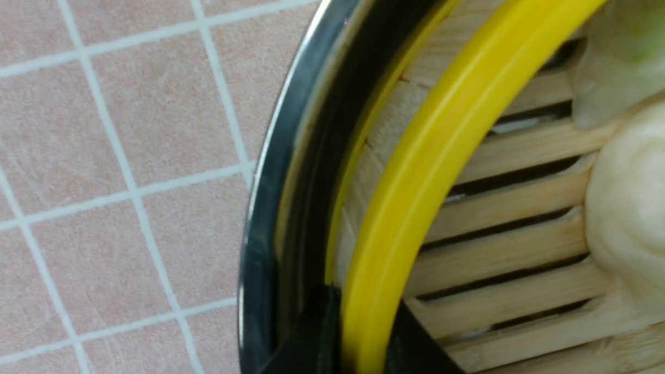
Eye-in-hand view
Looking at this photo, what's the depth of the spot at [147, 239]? about 17.2 centimetres
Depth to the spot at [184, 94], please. about 15.9 centimetres
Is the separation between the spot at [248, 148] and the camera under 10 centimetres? no
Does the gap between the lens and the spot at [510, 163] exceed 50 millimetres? yes
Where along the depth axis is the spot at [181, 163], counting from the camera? about 16.5 centimetres
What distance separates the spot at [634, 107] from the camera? about 11.0 centimetres
